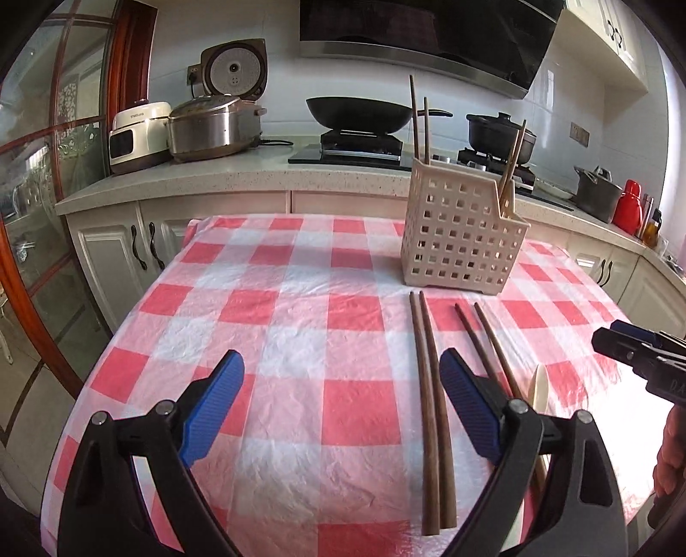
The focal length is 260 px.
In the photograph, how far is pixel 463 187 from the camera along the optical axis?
0.25 meters

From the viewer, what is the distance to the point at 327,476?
138mm

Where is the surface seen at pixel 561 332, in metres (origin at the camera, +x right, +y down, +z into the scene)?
(0.289, 0.067, 0.256)

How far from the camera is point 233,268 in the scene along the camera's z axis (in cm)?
33.3

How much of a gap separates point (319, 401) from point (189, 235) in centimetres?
43.5

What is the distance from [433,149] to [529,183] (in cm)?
43.8

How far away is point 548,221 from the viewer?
48.3 cm

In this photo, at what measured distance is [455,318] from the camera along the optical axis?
27.6 centimetres

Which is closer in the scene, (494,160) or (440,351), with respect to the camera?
(440,351)

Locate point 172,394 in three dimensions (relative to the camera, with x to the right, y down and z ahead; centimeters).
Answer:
(-14.0, 9.3, 17.1)

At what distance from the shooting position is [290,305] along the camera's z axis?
0.914 ft

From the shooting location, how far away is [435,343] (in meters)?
0.24

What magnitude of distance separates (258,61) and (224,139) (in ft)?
1.25

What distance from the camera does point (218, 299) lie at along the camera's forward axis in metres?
0.28

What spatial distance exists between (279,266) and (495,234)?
0.27 meters

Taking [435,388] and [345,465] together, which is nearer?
[345,465]

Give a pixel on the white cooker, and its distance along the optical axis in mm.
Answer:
(137, 137), 547 mm

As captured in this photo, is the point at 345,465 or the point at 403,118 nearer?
the point at 345,465
